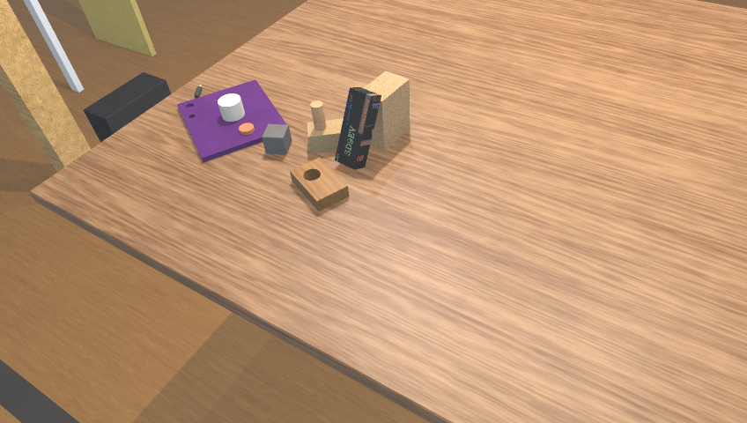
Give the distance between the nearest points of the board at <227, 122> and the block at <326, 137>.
46 mm

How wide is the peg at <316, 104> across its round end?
21 mm

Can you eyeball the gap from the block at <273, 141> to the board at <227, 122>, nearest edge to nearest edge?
6 mm

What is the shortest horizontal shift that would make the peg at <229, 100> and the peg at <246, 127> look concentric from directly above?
61 mm

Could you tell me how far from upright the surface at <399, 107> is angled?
0 degrees

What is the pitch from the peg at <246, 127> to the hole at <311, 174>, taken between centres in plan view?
194 mm

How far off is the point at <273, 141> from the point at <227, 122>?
136 mm

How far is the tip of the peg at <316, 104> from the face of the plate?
47 mm

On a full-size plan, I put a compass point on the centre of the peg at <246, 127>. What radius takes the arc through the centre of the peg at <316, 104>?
145 mm

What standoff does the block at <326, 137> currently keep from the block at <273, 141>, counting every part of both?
32 mm

